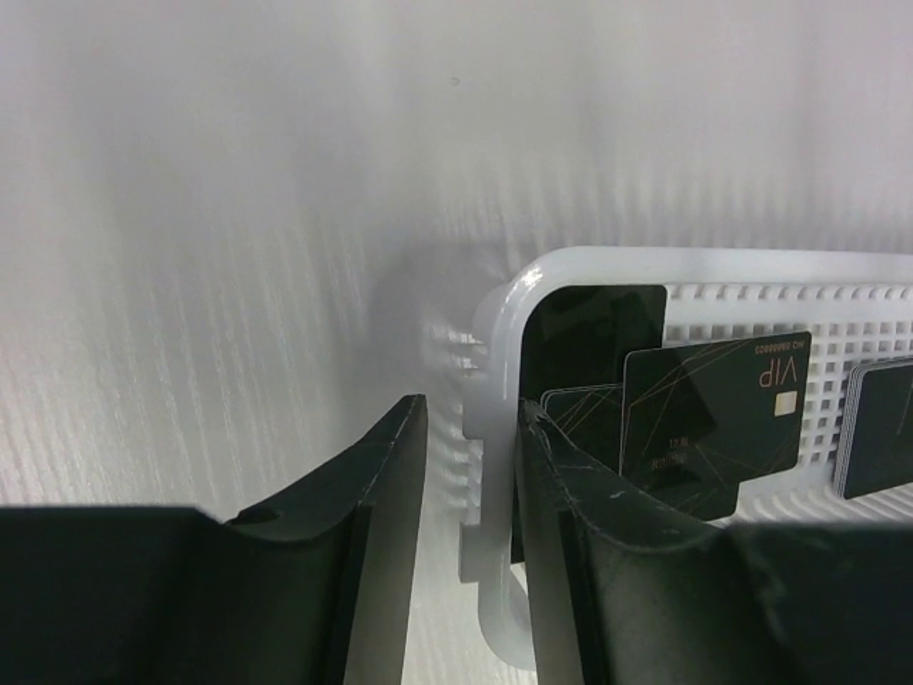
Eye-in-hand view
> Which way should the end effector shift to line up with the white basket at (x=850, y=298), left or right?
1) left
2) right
2
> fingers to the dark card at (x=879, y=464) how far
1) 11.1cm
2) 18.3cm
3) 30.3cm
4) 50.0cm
2
